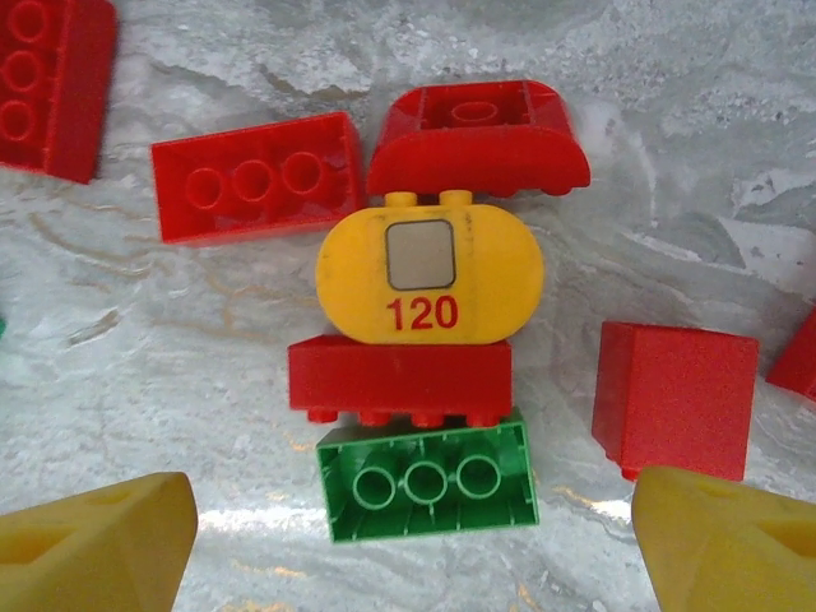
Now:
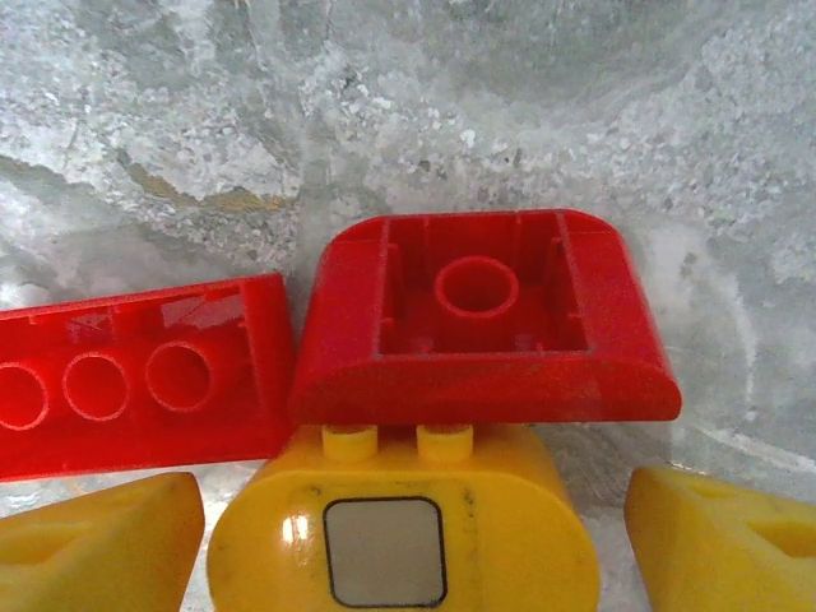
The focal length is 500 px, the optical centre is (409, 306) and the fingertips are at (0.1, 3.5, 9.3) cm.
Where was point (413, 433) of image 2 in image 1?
[437, 198]
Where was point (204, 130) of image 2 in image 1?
[314, 52]
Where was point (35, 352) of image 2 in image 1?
[216, 161]
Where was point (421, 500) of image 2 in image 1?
[441, 221]
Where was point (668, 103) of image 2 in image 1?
[594, 29]
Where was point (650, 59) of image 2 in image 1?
[583, 4]
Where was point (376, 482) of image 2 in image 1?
[416, 212]
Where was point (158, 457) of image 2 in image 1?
[286, 222]
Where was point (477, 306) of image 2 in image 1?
[474, 117]
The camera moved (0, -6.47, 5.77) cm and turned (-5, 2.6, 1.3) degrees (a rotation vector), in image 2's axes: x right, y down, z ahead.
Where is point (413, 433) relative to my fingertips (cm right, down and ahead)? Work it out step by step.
Match in image 1: (437, 198)
Lens distortion: small
Corrected for the turn = (437, 198) rotated by (5, -2.6, -1.3) degrees = (412, 151)
Disparity in y = 151 - 433 = -282 px
Pixels from centre = 151 - 306 = -155 px
Depth = (focal length × move down - pixels from centre × move ahead) / disparity = (500 × (-6.47) - (-155) × 5.77) / (-282) = (-3235 - (-894.35)) / (-282) = -2340.65 / (-282) = 8.3 cm
Right of the camera = (x - centre x) × depth / focal length = (413 - 409) × 8.3 / 500 = 0.1 cm
Down from the camera = (y - centre y) × depth / focal length = (433 - 306) × 8.3 / 500 = 2.1 cm
Offset = (right, down, depth) - fingertips = (0.1, 2.1, 8.3) - (0.1, 3.5, 9.3) = (0.0, -1.4, -1.0) cm
Between the fingers? maybe
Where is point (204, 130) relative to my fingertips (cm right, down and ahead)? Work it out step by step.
Match in image 1: (314, 52)
Lens distortion: small
Corrected for the turn = (314, 52) rotated by (5, -2.6, -1.3) degrees = (278, -6)
Disparity in y = -6 - 130 = -136 px
Pixels from centre = -6 - 306 = -312 px
Depth = (focal length × move down - pixels from centre × move ahead) / disparity = (500 × (-6.47) - (-312) × 5.77) / (-136) = (-3235 - (-1800.24)) / (-136) = -1434.76 / (-136) = 10.5 cm
Right of the camera = (x - centre x) × depth / focal length = (204 - 409) × 10.5 / 500 = -4.3 cm
Down from the camera = (y - centre y) × depth / focal length = (130 - 306) × 10.5 / 500 = -3.7 cm
Offset = (right, down, depth) - fingertips = (-4.3, -3.7, 10.5) - (0.1, 3.5, 9.3) = (-4.4, -7.2, 1.2) cm
Between the fingers? no
